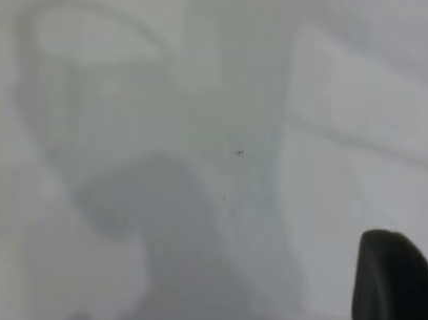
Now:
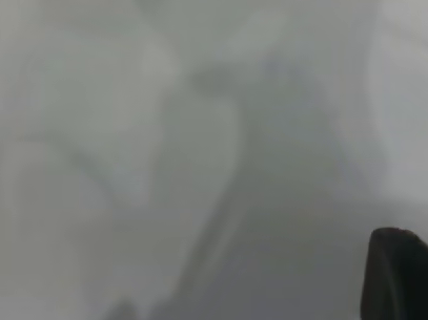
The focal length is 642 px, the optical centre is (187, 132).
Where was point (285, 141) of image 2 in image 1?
[184, 182]
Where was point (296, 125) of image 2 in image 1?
[195, 165]
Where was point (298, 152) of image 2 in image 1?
[197, 194]
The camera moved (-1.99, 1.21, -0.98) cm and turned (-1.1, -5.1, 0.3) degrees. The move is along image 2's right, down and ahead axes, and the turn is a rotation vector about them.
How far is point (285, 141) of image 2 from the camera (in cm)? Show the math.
Same point in image 1: (184, 182)
Lens distortion: small
Corrected for the turn = (184, 182) rotated by (1.1, 5.1, -0.3) degrees = (241, 170)
Shift in x = 241 - 285 = -44 px
Pixels from centre = 241 - 187 = 54 px
Depth = (focal length * move right - pixels from centre * move ahead) / shift = (642 * (-1.99) - 54 * (-0.98)) / (-44) = (-1277.58 - (-52.92)) / (-44) = -1224.66 / (-44) = 27.8 cm
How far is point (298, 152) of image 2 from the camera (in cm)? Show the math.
Same point in image 1: (197, 194)
Lens distortion: small
Corrected for the turn = (197, 194) rotated by (1.1, 5.1, -0.3) degrees = (255, 182)
Shift in x = 255 - 298 = -43 px
Pixels from centre = 255 - 187 = 68 px
Depth = (focal length * move right - pixels from centre * move ahead) / shift = (642 * (-1.99) - 68 * (-0.98)) / (-43) = (-1277.58 - (-66.64)) / (-43) = -1210.94 / (-43) = 28.2 cm
